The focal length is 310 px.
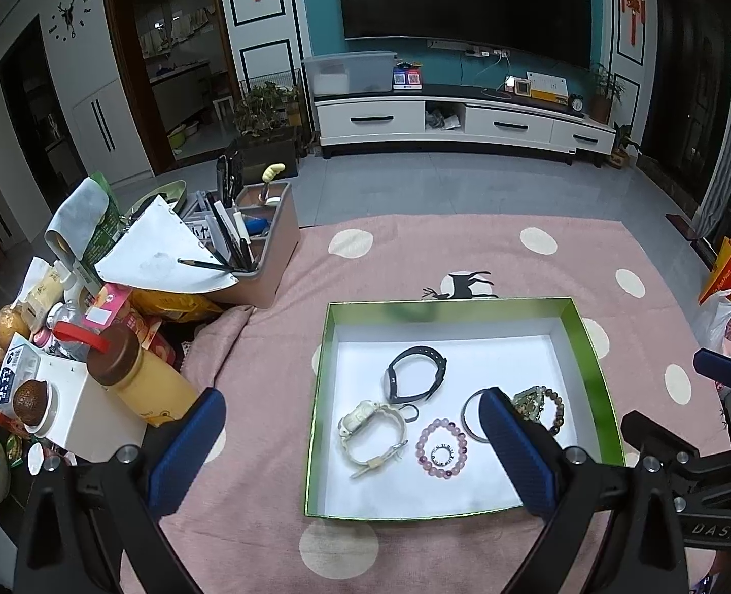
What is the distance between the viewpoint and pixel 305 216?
1.345 meters

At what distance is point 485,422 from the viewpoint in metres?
0.103

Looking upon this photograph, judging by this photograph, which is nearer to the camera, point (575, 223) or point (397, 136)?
point (575, 223)

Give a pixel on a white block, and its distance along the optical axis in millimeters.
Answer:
(93, 400), 210 millimeters

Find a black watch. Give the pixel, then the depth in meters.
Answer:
[415,372], 0.333 meters

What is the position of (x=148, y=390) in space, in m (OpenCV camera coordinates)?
(-0.205, 0.089, 0.233)

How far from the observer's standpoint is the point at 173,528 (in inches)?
8.30

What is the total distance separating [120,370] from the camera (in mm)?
200

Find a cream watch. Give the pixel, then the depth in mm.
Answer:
(374, 428), 294 mm

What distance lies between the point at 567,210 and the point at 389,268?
1.395 meters

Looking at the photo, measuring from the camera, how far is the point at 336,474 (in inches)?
10.34

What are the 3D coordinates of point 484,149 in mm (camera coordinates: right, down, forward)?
(741, -906, 1677)

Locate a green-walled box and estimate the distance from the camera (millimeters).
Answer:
[591, 376], 249 millimeters

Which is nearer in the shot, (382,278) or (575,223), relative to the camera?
(382,278)

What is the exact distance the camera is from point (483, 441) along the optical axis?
272 millimetres

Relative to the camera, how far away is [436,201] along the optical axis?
1.372 meters

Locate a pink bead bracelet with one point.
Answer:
(441, 448)

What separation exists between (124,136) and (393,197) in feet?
7.081

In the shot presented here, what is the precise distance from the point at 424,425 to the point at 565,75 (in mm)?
2403

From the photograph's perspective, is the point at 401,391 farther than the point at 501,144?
No

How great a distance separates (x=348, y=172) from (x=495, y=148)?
3.073 feet

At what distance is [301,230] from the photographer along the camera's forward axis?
0.520 m
